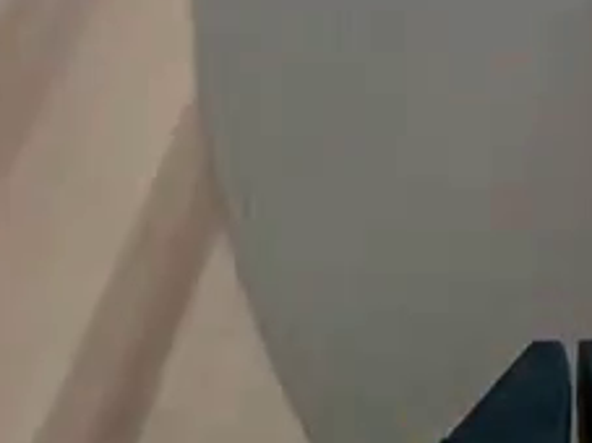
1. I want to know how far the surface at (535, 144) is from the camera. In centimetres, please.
Approximately 14.0 cm
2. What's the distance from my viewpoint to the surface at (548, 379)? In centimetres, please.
Approximately 8.7 cm
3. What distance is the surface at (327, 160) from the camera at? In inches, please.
Approximately 5.9 in
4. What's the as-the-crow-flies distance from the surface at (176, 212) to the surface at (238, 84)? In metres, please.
Approximately 0.025 m
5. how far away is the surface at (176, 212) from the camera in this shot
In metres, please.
Approximately 0.159 m
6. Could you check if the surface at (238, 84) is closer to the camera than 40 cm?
Yes
